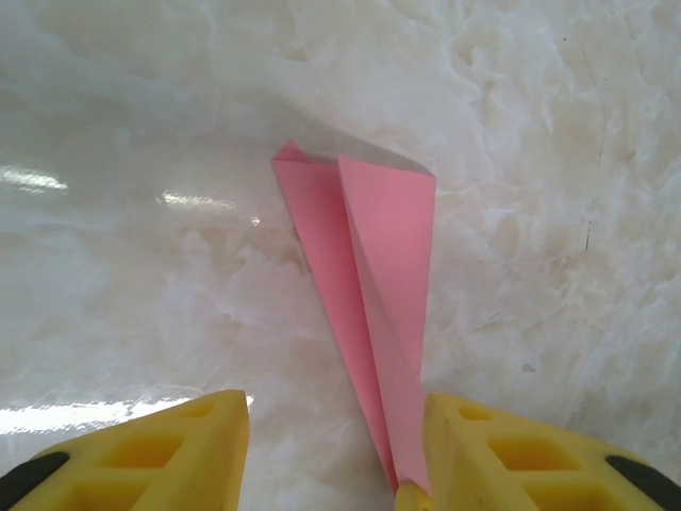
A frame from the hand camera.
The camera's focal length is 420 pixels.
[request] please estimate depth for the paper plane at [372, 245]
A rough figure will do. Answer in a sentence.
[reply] Looking through the camera, the paper plane at [372, 245] is about 19 centimeters away.
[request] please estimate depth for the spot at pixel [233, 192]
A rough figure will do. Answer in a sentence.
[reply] Looking through the camera, the spot at pixel [233, 192] is about 16 centimeters away.
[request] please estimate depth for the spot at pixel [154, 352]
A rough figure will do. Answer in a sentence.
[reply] Looking through the camera, the spot at pixel [154, 352] is about 16 centimeters away.
